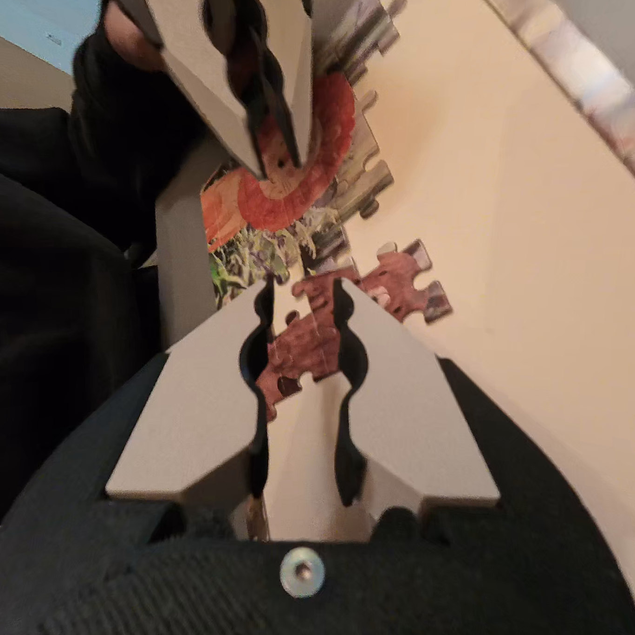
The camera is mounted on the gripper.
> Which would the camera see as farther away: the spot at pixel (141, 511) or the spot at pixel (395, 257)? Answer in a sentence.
The spot at pixel (395, 257) is the more distant one.
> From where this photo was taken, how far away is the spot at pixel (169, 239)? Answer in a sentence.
That's 321 mm.
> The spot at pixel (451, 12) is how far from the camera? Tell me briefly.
162 mm, roughly.
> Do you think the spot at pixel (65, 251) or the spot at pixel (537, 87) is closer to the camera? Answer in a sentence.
The spot at pixel (537, 87) sits closer.
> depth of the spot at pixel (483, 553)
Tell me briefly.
Looks like 57 mm.
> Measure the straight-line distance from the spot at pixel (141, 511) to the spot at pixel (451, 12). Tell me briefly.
roughly 211 mm
